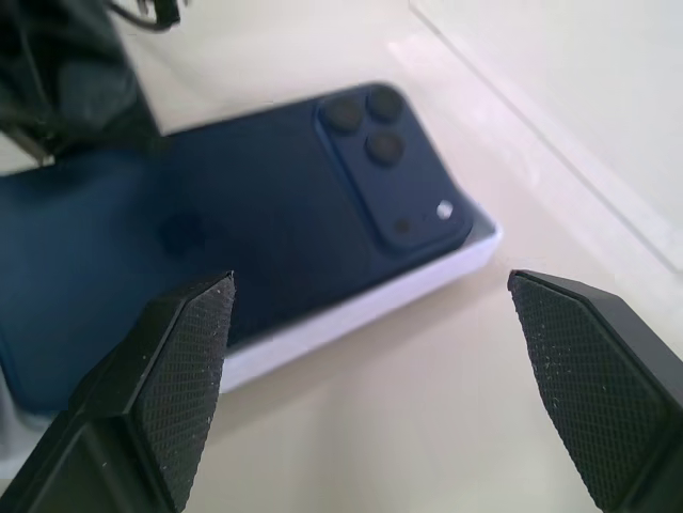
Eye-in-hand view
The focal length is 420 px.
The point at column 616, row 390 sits 65 millimetres from the camera.
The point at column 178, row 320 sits 72 millimetres from the camera.
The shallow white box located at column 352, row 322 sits 151 millimetres from the camera.
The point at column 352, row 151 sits 168 millimetres from the camera.
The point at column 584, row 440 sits 72 millimetres from the camera.
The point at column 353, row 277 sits 144 millimetres from the camera.
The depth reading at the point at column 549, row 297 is 85 millimetres.
